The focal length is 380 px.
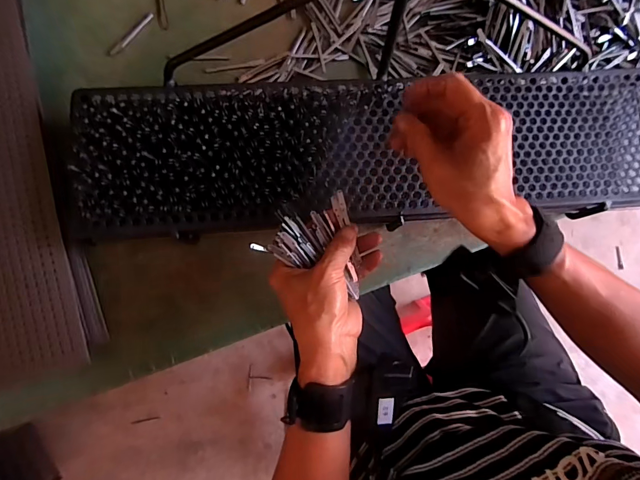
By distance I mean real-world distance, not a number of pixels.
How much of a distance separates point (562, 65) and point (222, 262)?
459 millimetres

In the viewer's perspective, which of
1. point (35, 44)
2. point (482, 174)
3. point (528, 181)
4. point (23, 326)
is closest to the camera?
point (482, 174)

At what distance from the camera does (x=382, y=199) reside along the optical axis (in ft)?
1.226

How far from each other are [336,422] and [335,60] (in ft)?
1.288

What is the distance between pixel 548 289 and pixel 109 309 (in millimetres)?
432

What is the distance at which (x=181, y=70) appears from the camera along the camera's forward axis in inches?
18.37

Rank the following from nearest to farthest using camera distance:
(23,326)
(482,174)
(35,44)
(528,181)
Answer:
(482,174)
(528,181)
(23,326)
(35,44)

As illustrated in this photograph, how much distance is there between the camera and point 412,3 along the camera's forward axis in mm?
461

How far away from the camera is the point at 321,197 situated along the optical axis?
37.4cm

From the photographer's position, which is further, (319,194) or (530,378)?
(530,378)

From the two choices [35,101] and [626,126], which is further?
[35,101]

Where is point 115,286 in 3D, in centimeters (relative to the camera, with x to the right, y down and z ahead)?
(-21.8, 5.0, 44.0)

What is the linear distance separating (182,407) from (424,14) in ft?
3.265

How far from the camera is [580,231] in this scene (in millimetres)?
973

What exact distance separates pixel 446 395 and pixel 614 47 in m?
0.461

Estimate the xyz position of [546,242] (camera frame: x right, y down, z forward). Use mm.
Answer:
(168, 2, 268)

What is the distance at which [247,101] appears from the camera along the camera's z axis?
37.5 cm

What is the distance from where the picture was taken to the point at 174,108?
0.378 m

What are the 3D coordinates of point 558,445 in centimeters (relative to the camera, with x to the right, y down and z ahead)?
(18.3, 15.7, 27.5)

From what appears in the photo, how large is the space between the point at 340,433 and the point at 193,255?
0.797 ft

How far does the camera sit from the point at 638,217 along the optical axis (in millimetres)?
984

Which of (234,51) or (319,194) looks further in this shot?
(234,51)

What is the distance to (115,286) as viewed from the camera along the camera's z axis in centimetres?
44.0
